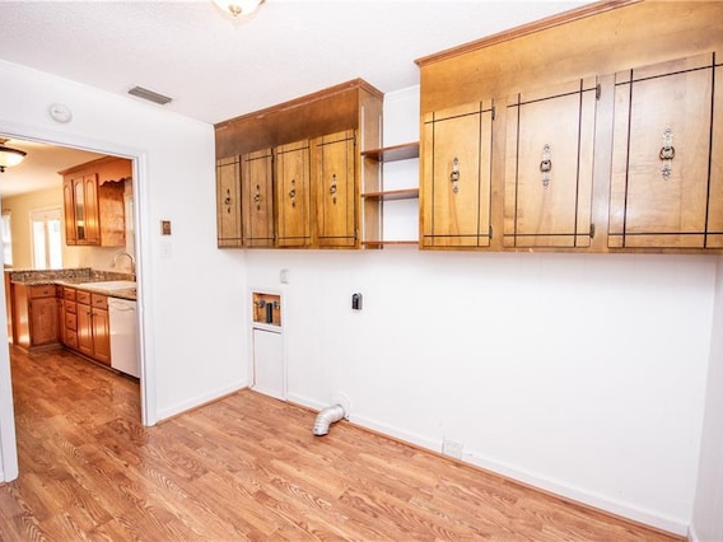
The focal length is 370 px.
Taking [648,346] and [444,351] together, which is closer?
[648,346]

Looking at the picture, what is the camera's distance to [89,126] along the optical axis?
2402 millimetres

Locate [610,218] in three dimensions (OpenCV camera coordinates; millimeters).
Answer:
(1079, -230, 1654)

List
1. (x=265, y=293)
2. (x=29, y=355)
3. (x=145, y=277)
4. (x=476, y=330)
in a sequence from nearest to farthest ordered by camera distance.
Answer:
(x=476, y=330) → (x=145, y=277) → (x=265, y=293) → (x=29, y=355)

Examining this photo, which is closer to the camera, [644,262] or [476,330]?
[644,262]

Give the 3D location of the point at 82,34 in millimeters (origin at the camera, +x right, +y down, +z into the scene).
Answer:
(-1379, -1164, 1791)

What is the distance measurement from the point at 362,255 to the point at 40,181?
222 inches

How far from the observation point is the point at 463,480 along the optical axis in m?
2.20

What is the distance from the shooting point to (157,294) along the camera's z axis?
283 cm

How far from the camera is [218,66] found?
2134mm

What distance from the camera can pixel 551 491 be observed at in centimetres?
209

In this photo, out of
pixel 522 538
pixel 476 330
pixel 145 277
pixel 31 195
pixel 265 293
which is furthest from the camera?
pixel 31 195

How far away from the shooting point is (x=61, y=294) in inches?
181

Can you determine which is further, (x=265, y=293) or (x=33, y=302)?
(x=33, y=302)

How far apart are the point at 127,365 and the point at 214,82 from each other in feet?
9.52

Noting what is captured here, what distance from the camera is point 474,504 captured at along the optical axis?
2.00m

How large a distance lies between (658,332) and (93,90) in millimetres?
3558

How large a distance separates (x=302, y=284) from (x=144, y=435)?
62.6 inches

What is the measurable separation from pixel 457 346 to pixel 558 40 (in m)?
1.70

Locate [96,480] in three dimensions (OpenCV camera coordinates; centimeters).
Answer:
(-155, 122, 213)

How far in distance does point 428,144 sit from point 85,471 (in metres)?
2.81

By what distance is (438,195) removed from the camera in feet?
6.82

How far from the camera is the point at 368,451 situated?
2.49 metres
